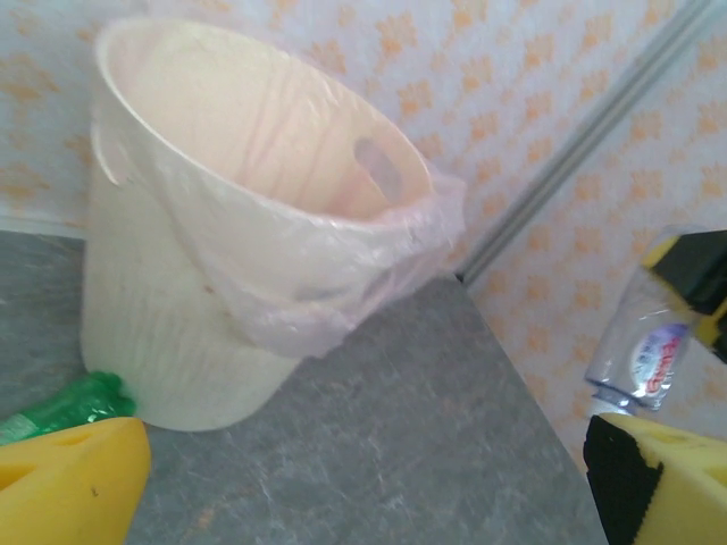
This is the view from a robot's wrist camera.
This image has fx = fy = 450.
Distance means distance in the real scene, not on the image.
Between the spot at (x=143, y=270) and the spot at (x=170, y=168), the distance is 9 cm.
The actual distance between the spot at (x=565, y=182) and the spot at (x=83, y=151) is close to 75 cm.
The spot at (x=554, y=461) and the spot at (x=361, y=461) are 34 cm apart.
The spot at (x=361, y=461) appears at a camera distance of 51 cm.
